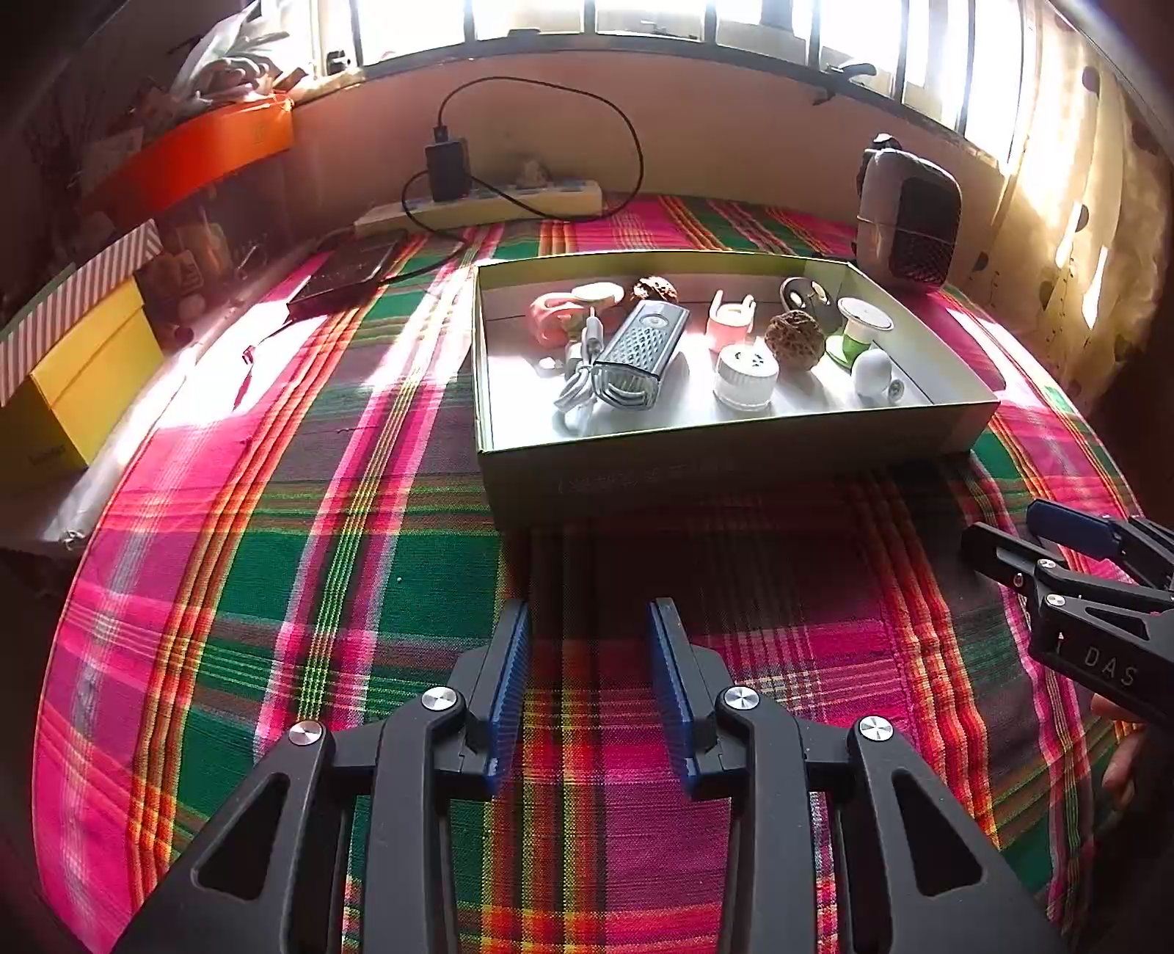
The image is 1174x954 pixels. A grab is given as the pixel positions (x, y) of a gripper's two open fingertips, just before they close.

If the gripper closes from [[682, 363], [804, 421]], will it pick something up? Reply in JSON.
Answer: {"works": false, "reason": "blocked"}

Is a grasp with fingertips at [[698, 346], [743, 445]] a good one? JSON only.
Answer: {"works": false, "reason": "blocked"}

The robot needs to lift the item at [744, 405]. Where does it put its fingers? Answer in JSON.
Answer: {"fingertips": [[691, 375], [792, 406]]}

